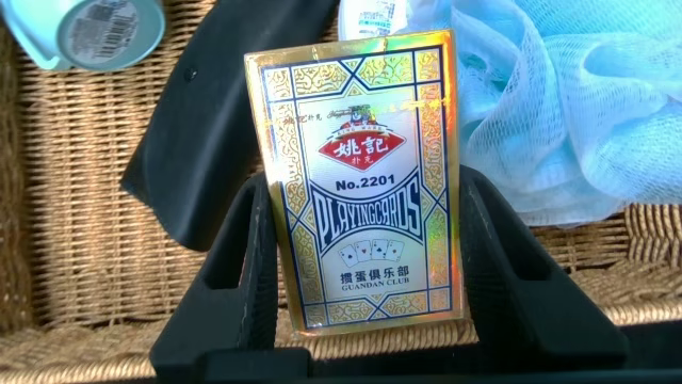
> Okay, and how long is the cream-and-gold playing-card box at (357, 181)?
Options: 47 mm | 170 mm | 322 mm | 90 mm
90 mm
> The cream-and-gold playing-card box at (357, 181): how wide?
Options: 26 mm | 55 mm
55 mm
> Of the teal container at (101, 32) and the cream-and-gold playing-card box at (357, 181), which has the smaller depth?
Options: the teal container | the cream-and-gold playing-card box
the cream-and-gold playing-card box
